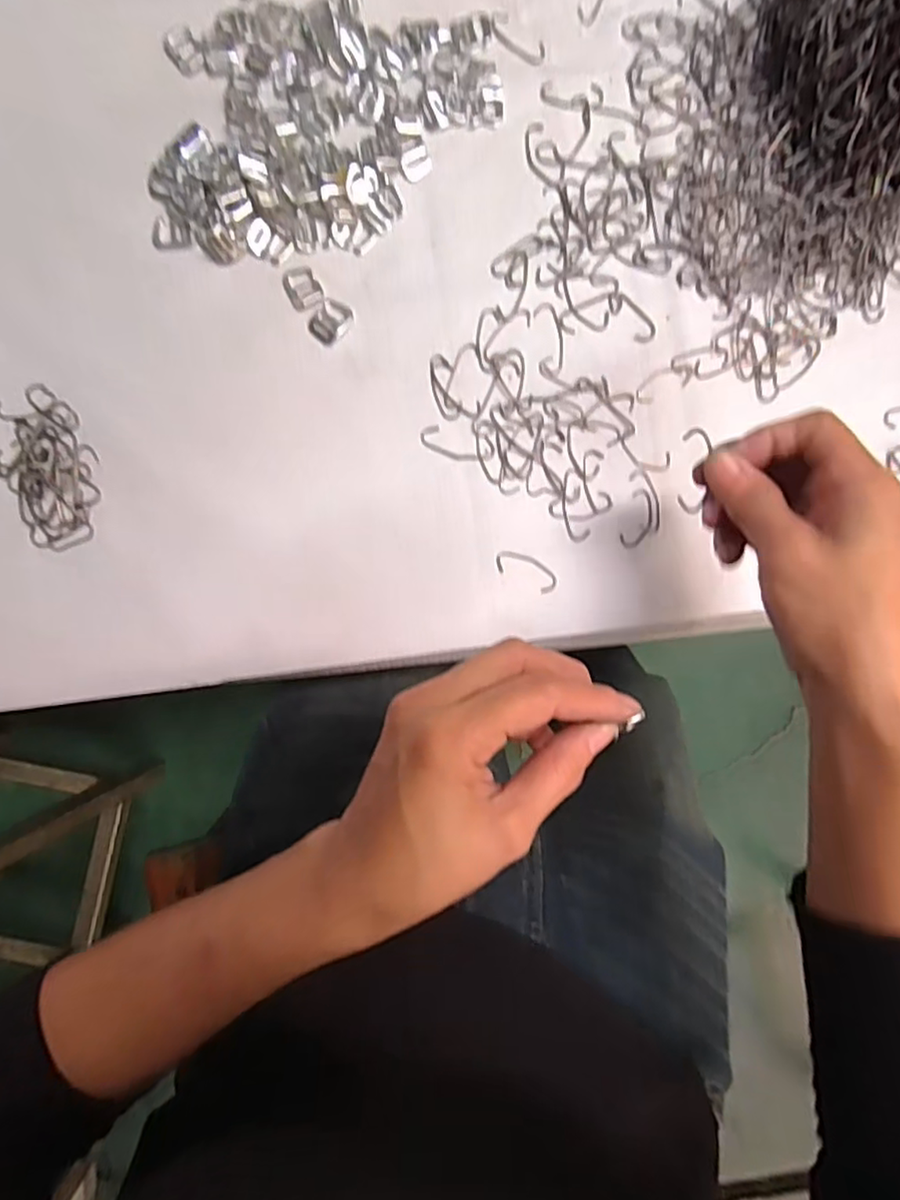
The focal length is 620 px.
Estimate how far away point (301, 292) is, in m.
0.352
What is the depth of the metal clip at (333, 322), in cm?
35.3
